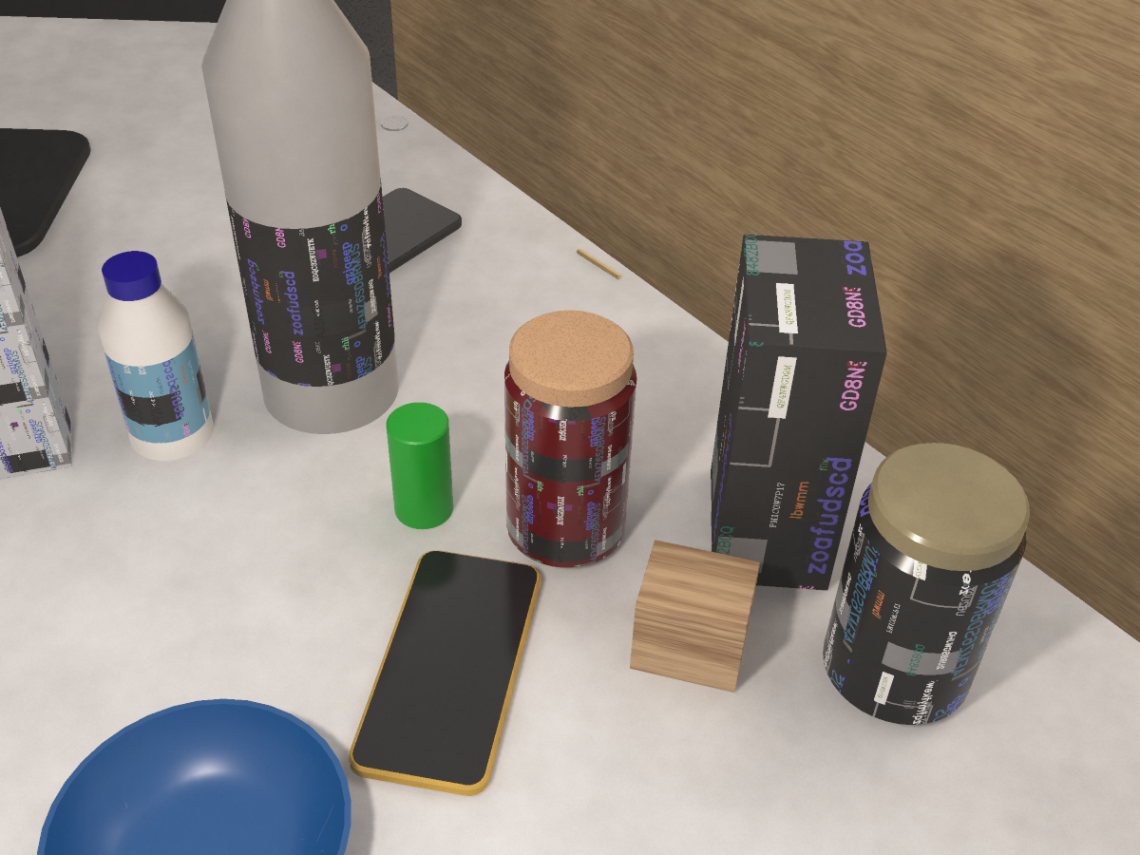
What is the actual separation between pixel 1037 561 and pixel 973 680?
0.526 metres

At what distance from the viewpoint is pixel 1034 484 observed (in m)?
1.113

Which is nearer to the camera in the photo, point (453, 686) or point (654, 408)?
point (453, 686)

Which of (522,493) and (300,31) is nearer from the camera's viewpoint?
(300,31)

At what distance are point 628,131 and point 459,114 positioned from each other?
33.9 centimetres

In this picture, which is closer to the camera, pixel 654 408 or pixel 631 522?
pixel 631 522

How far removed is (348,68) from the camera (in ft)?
2.194

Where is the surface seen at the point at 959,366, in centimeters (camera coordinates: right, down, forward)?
(33.9, -5.3, 112.4)

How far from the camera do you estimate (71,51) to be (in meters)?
1.172

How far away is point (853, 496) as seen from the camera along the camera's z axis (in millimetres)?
785

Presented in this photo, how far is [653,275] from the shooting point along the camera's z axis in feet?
4.702

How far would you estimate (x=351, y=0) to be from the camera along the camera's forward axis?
299.2cm

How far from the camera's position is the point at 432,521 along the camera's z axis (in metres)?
0.752

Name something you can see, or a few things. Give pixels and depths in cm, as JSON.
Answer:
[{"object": "cylinder", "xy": [420, 465], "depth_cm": 71.9}, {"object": "phone", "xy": [447, 674], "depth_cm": 67.2}]

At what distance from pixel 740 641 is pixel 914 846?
0.412 ft

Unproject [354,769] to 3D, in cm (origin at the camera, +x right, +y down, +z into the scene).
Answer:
(-10.6, 16.8, 63.3)

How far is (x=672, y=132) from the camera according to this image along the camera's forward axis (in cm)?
130.1

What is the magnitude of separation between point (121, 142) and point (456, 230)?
1.003ft
